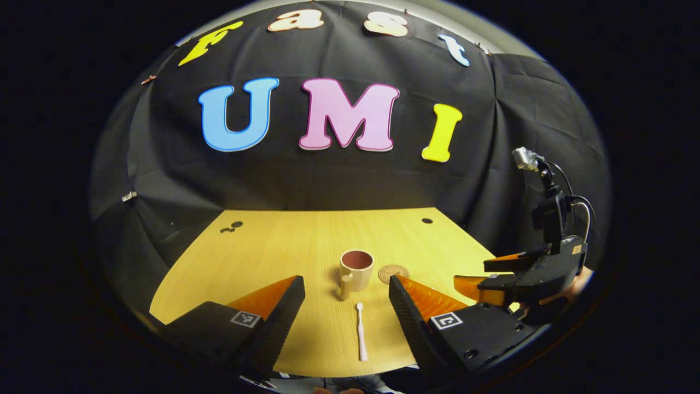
For my depth test, please say which of the spot at pixel <274, 244> and the spot at pixel <372, 229> is the farther object. the spot at pixel <372, 229>
For my depth test, please say which of the spot at pixel <247, 222> and the spot at pixel <490, 243> is the farther object. the spot at pixel <490, 243>
For my depth test, please say which of the spot at pixel <439, 83> and the spot at pixel <373, 273> is the farther object. the spot at pixel <439, 83>
For this image, determine the depth of the spot at pixel <452, 316>. approximately 6.3 centimeters
how far between the spot at pixel <372, 229> and the spot at pixel <490, 243> approximately 84.9 centimeters
